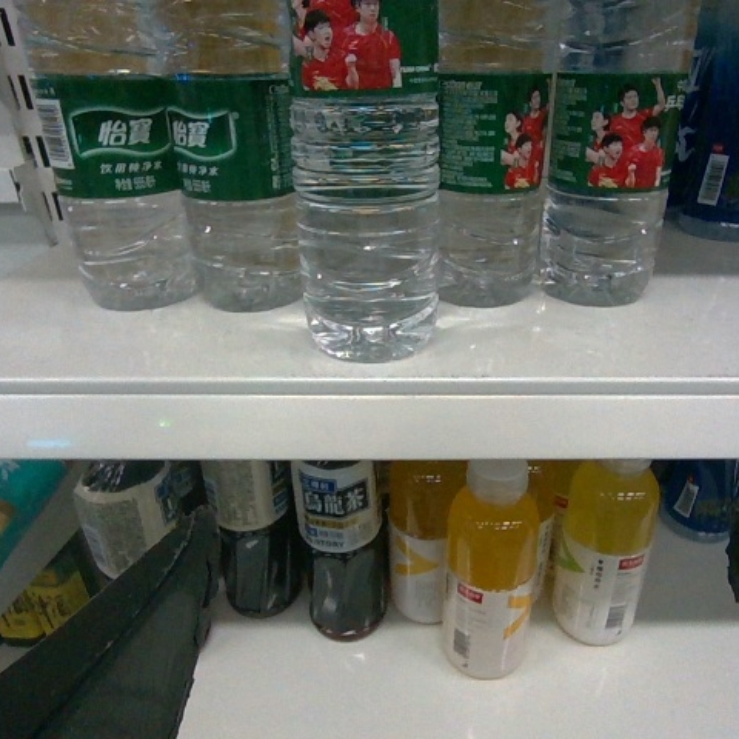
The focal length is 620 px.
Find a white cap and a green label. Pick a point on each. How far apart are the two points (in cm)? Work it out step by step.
White cap: at (499, 481), depth ≈ 39.2 cm
Green label: at (491, 114), depth ≈ 28.8 cm
Difference across the image ≈ 18.9 cm
Depth difference = 39.2 − 28.8 = 10.4 cm
Straight-line distance = √(difference across the image² + depth difference²) = √(18.9² + 10.4²) = 21.6 cm
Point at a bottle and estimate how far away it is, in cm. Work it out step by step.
Position in the image: (491, 531)
Edge pixels: (449, 566), (535, 571)
Size in the image = √((535 − 449)² + (571 − 566)²) = 86 px
Actual size ≈ 5.9 cm
Distance = focal length × actual size ÷ size in the image = 620 × 5.9 ÷ 86 = 42.5 cm
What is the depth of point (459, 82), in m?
0.29
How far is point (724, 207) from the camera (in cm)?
44.9
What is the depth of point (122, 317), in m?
0.33
